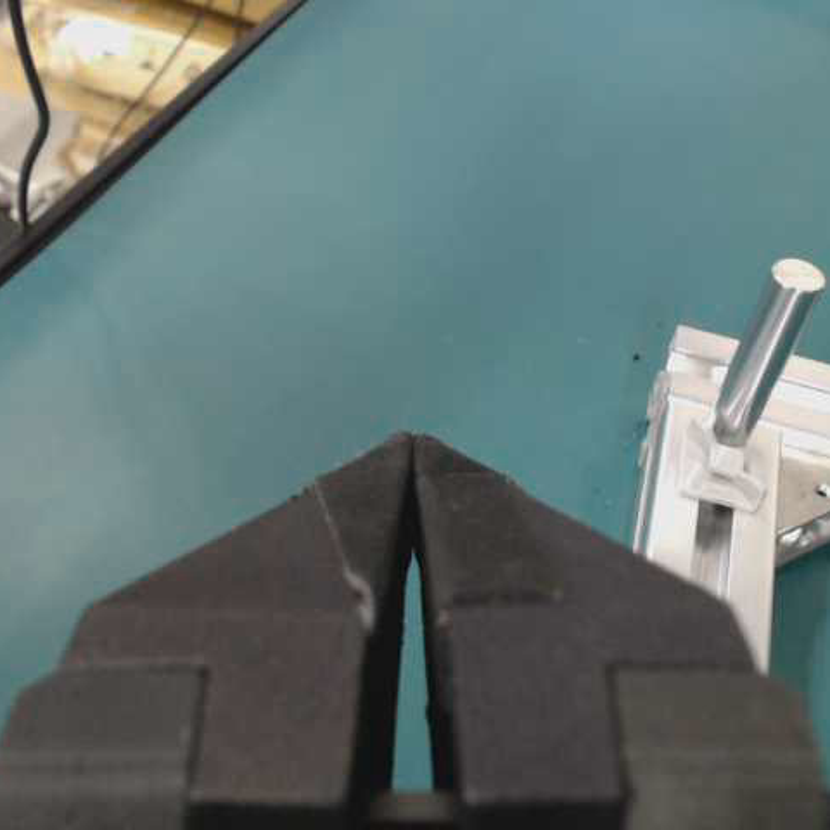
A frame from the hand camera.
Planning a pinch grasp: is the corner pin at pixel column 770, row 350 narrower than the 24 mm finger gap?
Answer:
yep
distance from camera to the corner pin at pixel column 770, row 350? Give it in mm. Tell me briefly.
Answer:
The depth is 257 mm.
